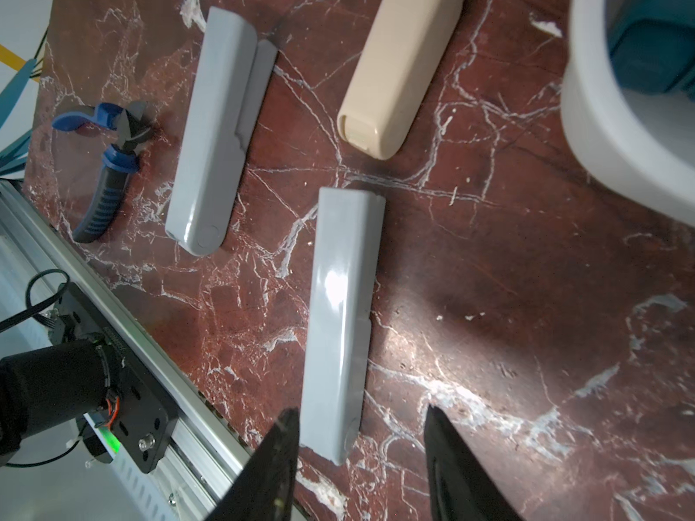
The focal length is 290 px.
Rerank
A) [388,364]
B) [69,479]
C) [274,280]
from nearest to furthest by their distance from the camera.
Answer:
[388,364] < [274,280] < [69,479]

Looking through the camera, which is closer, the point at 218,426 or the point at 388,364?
the point at 388,364

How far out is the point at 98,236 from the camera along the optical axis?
0.994 ft

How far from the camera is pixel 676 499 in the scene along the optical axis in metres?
0.117

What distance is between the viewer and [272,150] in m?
0.204

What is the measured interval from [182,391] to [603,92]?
313mm

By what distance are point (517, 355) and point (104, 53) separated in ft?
1.368

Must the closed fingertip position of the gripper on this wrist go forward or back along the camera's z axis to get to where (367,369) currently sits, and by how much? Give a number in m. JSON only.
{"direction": "forward", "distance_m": 0.084}

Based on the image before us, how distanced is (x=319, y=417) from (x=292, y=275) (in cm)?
8.4

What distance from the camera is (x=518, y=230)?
0.138m

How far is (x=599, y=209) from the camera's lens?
123 millimetres

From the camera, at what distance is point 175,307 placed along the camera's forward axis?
25.9 cm

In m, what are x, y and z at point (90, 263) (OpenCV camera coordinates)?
(-0.269, 0.003, 0.319)

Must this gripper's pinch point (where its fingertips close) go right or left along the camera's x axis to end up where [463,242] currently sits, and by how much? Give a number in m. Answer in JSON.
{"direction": "right", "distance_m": 0.056}

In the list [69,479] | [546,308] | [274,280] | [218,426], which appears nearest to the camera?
[546,308]

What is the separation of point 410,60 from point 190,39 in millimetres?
201

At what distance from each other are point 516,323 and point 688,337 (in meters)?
0.062

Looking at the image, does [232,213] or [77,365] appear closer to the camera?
[232,213]

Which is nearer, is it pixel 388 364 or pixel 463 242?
pixel 463 242

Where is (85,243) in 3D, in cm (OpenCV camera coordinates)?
(-27.4, -1.6, 32.0)

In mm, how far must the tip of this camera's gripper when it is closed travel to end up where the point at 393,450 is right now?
99

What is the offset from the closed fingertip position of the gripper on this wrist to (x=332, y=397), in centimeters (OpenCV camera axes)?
(-1.2, 1.8, 6.0)

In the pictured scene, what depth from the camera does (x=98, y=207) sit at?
0.274m

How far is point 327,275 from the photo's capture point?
146mm

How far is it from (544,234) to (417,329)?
0.255 feet

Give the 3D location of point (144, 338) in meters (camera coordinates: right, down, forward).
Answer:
(-0.188, 0.068, 0.282)

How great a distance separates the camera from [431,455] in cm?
8.7
